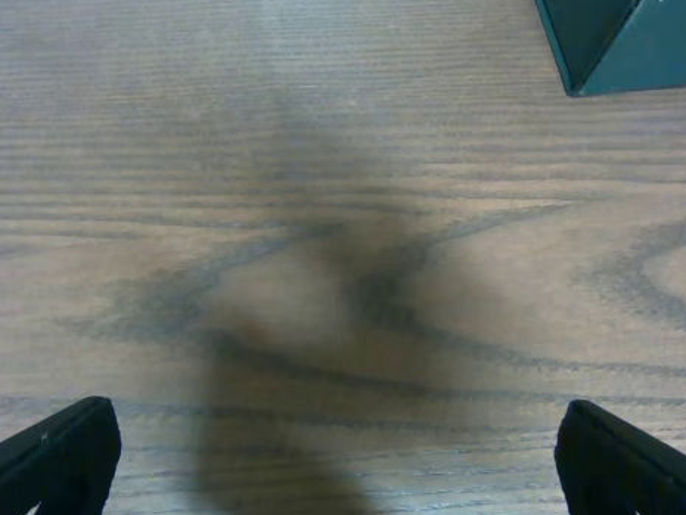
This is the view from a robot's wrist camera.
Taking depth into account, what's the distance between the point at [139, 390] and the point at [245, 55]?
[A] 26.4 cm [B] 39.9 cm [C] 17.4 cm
C
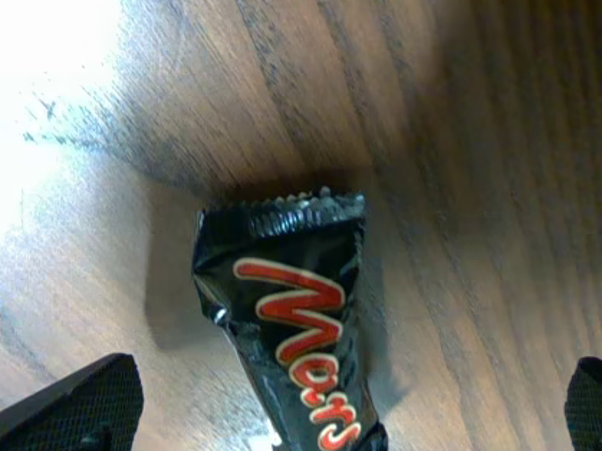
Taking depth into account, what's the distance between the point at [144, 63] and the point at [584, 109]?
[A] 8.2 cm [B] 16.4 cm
A
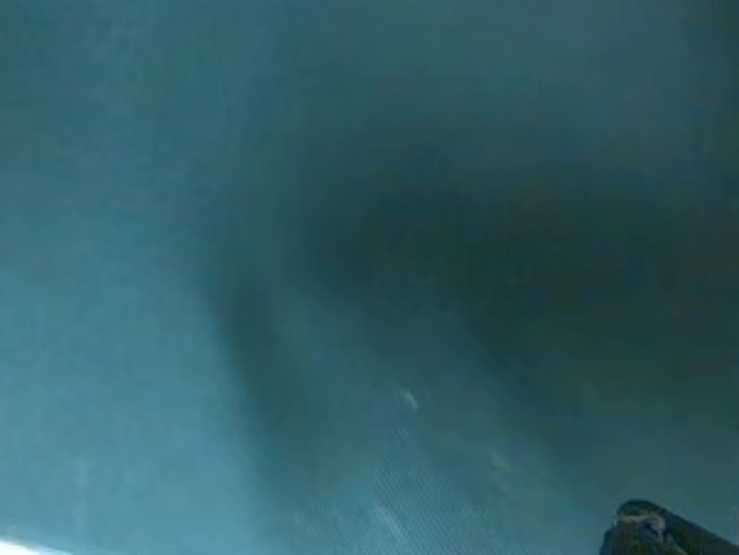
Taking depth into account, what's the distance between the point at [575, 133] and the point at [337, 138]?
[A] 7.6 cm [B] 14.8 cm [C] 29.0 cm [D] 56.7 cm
A
